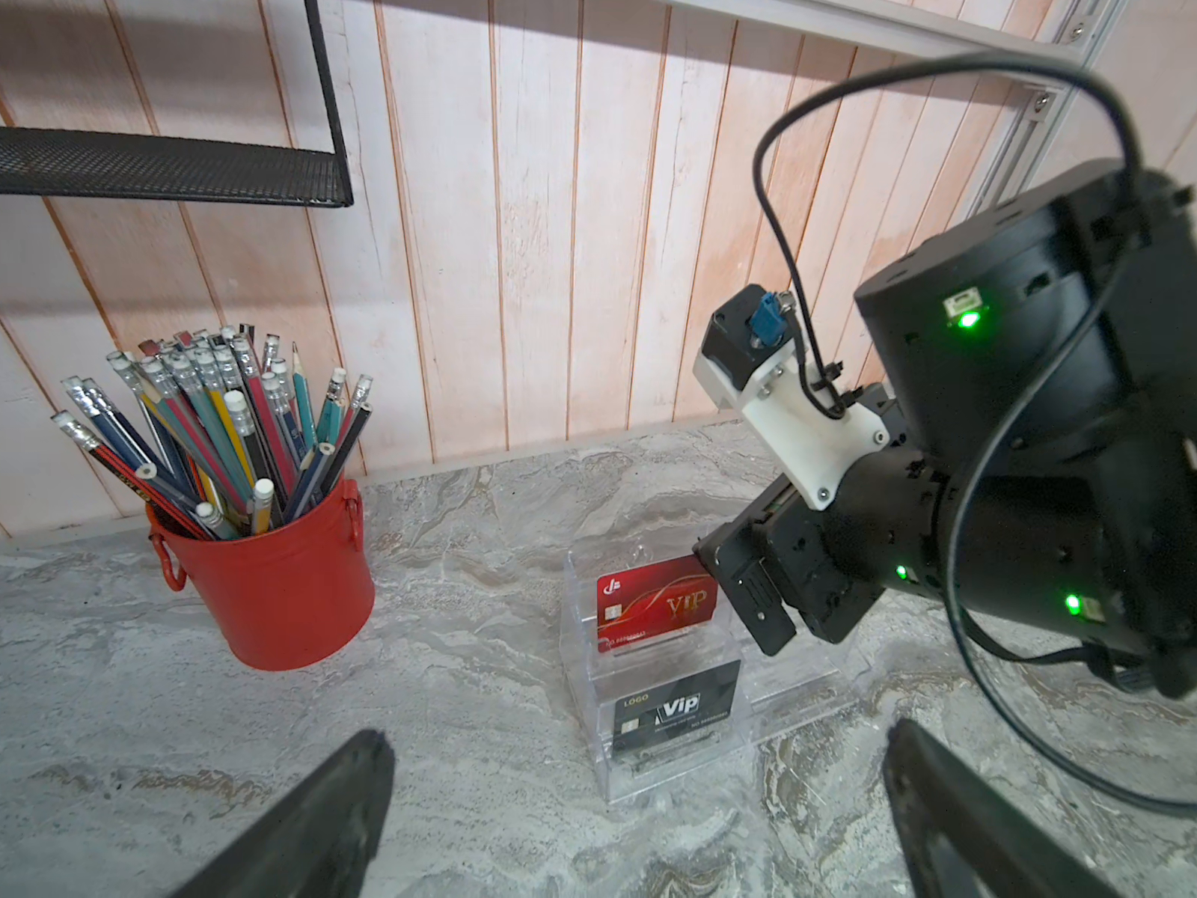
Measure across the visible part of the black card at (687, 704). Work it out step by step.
True size ≈ 8.1 cm
Edges: (614, 730), (734, 688)
Size in pixels = √((734 - 614)² + (730 - 688)²) = 127 px
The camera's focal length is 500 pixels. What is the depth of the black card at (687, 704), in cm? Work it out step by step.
Distance from the camera = focal length × true size / size in pixels = 500 × 8.1 / 127 = 31.9 cm
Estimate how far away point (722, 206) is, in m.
0.51
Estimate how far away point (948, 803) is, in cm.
7.5
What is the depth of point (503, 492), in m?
0.47
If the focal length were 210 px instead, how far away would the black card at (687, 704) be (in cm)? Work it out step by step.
Distance from the camera = focal length × true size / size in pixels = 210 × 8.1 / 127 = 13.4 cm
